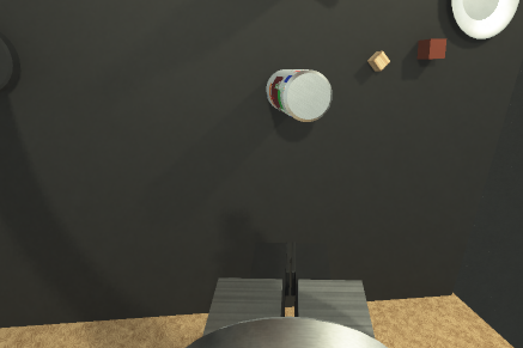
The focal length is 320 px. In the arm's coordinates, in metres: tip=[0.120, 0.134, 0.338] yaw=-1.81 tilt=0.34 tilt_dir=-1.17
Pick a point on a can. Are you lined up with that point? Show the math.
Can: at (299, 93)
Going straight down, the gripper lands at: (227, 120)
Error right in the picture: about 0.081 m
Error up in the picture: about 0.051 m
Picture right, in the arm's axes = (cos(yaw), sin(yaw)) = (cos(-1.81), sin(-1.81)) = (-0.237, -0.972)
Picture up, in the arm's axes = (-sin(yaw), cos(yaw)) = (0.972, -0.237)
Move = error right * picture right + error up * picture up = 0.081 * (-0.237, -0.972) + 0.051 * (0.972, -0.237) = (0.030, -0.091) m
Target = tip + move = (0.120, 0.134) + (0.030, -0.091) = (0.150, 0.043) m
Distance to move = sqrt(0.030^2 + (-0.091)^2) = 0.096 m
Lined up (within 0.02 m)? 0.096 >= 0.02, so no
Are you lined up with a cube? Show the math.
Cube: at (378, 61)
Going straight down, the gripper lands at: (227, 120)
Error right in the picture: about 0.244 m
Error up in the picture: about 0.096 m
Picture right, in the arm's axes = (cos(yaw), sin(yaw)) = (cos(-1.81), sin(-1.81)) = (-0.237, -0.972)
Picture up, in the arm's axes = (-sin(yaw), cos(yaw)) = (0.972, -0.237)
Move = error right * picture right + error up * picture up = 0.244 * (-0.237, -0.972) + 0.096 * (0.972, -0.237) = (0.035, -0.260) m
Target = tip + move = (0.120, 0.134) + (0.035, -0.260) = (0.155, -0.126) m
Distance to move = sqrt(0.035^2 + (-0.260)^2) = 0.262 m
Lined up (within 0.02 m)? 0.262 >= 0.02, so no
